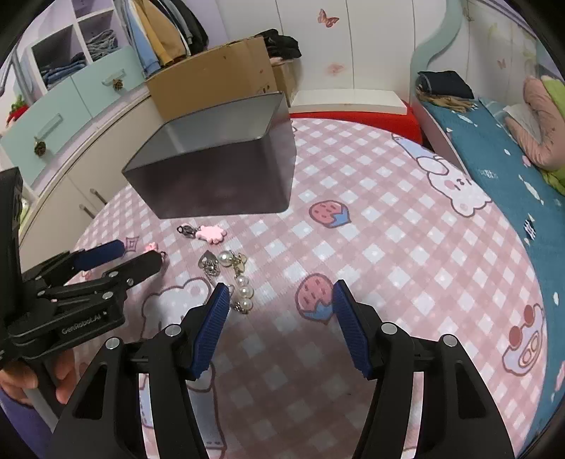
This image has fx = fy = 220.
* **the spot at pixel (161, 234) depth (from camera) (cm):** 19.3
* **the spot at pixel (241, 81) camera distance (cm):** 61.0
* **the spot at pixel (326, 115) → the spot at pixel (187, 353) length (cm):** 118.8
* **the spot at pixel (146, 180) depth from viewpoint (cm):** 16.0
